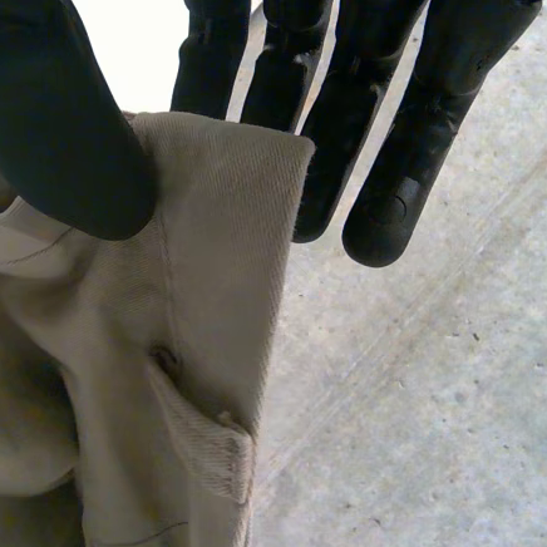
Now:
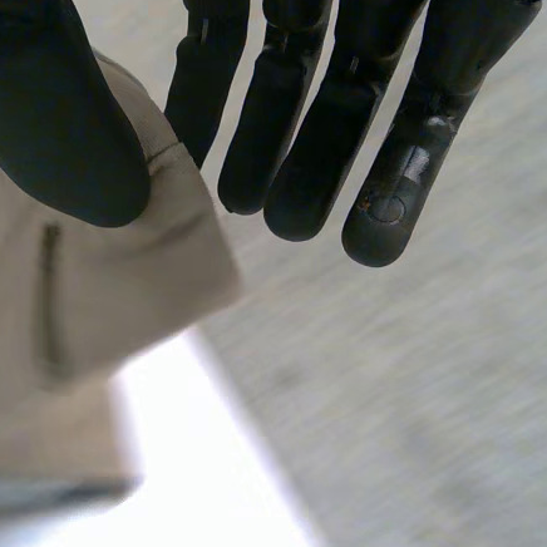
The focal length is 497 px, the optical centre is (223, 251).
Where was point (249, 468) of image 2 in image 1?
out of view
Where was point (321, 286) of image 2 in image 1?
[406, 512]
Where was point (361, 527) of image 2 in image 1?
out of view
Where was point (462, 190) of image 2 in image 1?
[504, 408]
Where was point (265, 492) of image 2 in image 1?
out of view
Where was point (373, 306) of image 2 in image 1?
[458, 527]
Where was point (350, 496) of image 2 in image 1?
out of view
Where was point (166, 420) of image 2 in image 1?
out of view
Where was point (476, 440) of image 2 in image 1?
out of view
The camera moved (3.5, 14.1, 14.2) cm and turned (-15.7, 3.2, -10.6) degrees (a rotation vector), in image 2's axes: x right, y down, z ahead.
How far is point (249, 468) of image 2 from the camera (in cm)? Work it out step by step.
Same point in image 1: out of view, so can't triangulate
Estimated depth ≈ 55.0 cm
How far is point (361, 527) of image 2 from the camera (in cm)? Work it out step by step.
Same point in image 1: out of view, so can't triangulate
Estimated depth ≈ 50.6 cm
